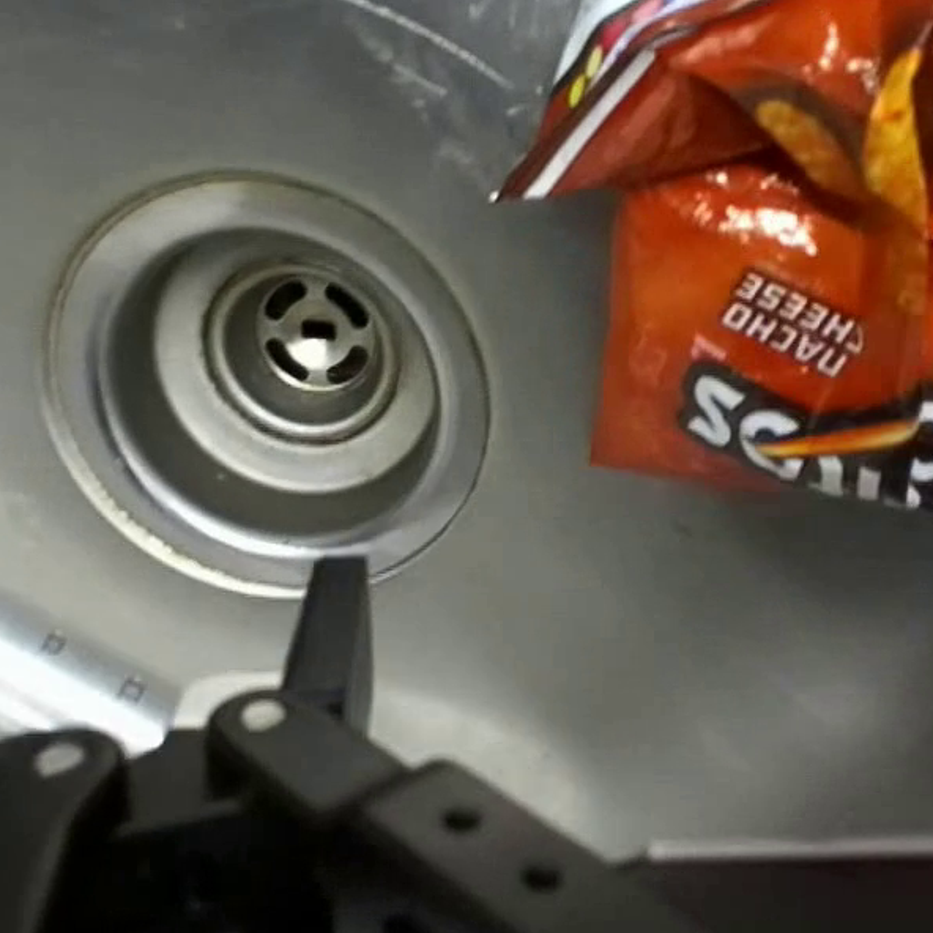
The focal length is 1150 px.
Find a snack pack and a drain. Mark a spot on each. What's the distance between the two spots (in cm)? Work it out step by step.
Snack pack: pixel (854, 87), depth ≈ 16.8 cm
Drain: pixel (267, 390), depth ≈ 33.7 cm
Gap across the image ≈ 11.9 cm
Depth gap = 33.7 - 16.8 = 16.9 cm
Total distance = √(gap across the image² + depth gap²) = √(11.9² + 16.9²) = 20.7 cm
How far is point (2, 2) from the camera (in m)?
0.25
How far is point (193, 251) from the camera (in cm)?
29.3
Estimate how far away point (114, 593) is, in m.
0.32
